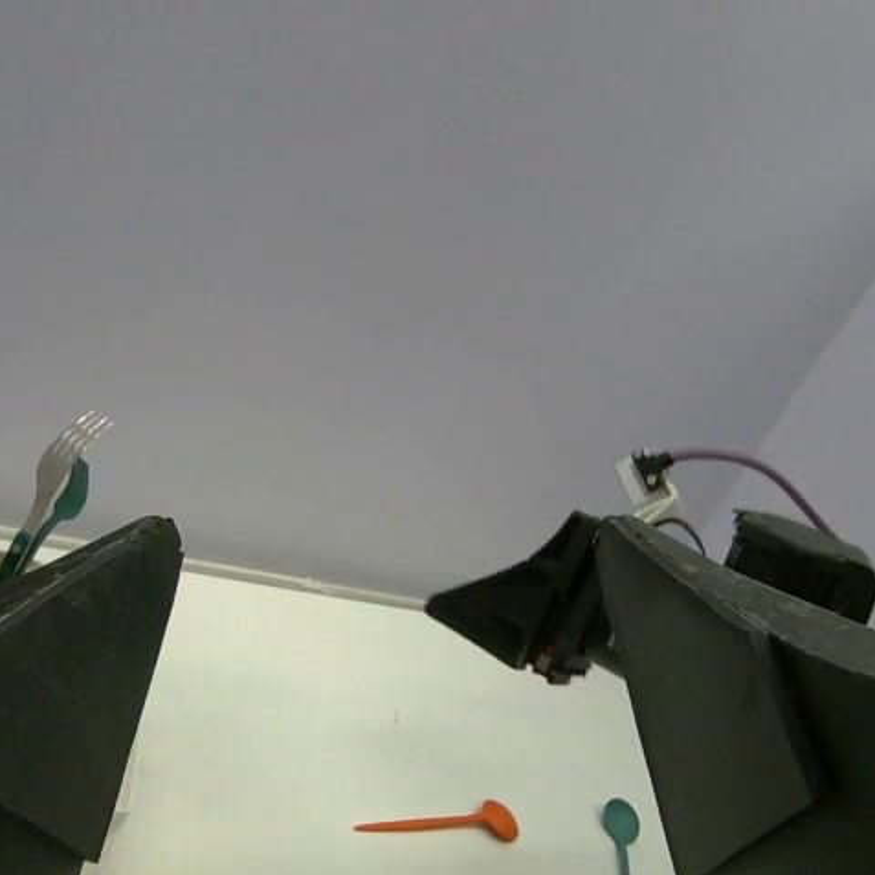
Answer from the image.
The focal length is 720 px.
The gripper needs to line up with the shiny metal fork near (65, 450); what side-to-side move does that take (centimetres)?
left: 23.3
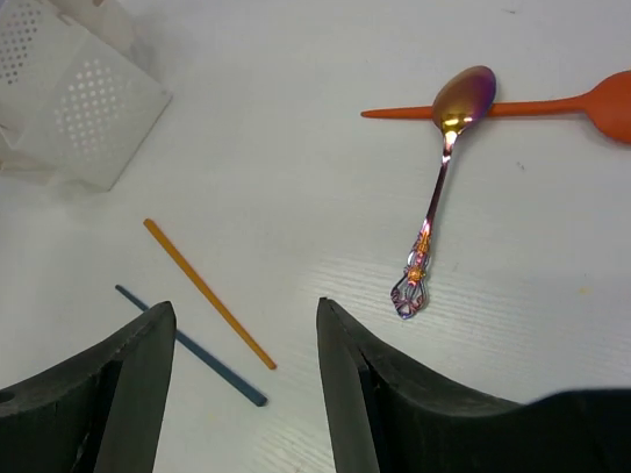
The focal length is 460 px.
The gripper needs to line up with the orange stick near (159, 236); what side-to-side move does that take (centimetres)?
left: 8.1
